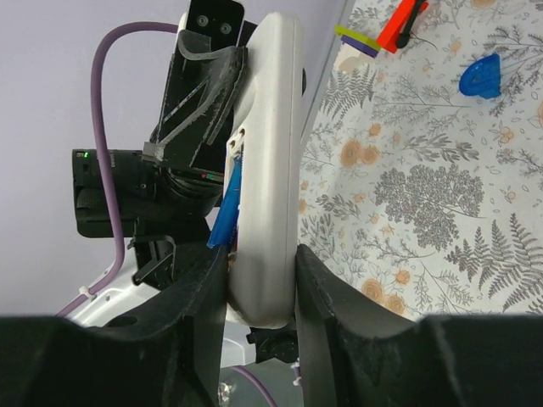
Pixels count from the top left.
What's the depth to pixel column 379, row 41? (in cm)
Depth: 54.1cm.
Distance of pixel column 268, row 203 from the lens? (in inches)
The camera is 5.3in from pixel column 268, row 203.
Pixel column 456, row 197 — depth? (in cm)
It's 43.6cm away.
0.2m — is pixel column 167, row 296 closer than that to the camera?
yep
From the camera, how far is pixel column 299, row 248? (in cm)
Maybe 13.9cm.
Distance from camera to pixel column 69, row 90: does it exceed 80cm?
nope
